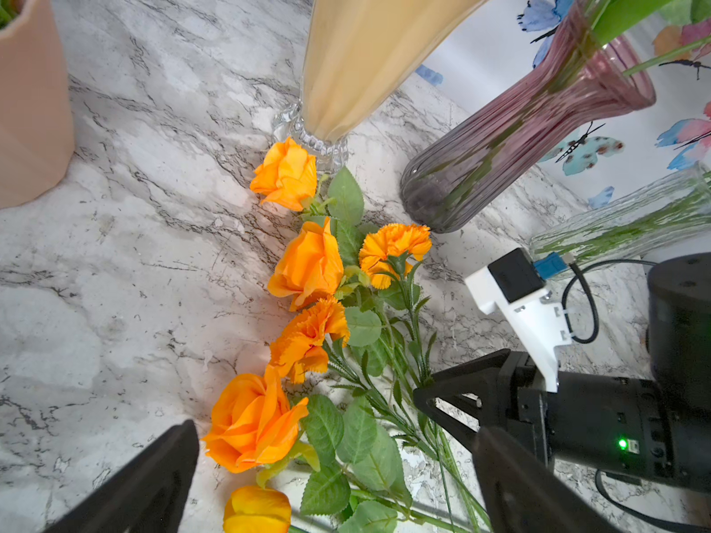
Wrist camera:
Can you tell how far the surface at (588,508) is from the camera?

66 millimetres.

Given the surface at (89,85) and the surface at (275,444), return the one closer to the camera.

The surface at (275,444).

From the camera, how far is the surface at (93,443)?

175 millimetres.

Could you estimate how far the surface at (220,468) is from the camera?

202 millimetres.

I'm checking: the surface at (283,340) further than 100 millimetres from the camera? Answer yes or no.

Yes.

